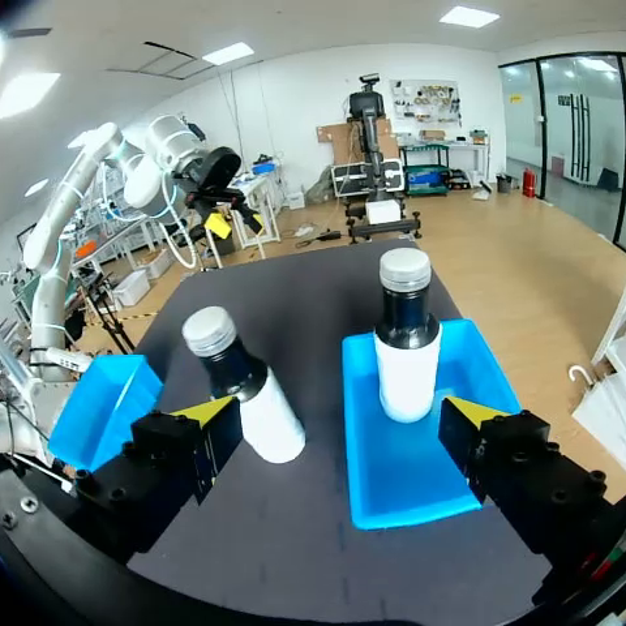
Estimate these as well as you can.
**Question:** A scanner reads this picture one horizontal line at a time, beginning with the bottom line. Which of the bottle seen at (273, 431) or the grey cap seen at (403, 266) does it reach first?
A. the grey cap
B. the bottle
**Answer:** B. the bottle

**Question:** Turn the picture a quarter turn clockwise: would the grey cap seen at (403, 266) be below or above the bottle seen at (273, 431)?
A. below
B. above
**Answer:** A. below

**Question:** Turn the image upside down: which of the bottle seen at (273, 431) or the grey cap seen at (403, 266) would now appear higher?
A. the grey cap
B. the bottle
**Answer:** B. the bottle

